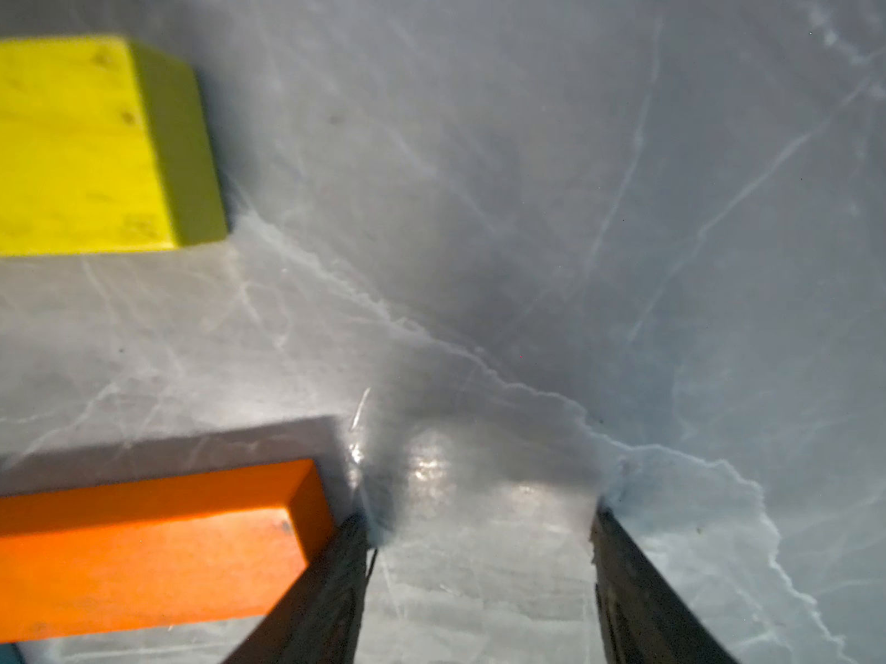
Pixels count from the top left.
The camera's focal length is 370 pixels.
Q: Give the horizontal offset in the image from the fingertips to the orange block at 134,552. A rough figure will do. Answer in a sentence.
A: In the left-right direction, the orange block at 134,552 is displaced from the claw by 8 cm to the left.
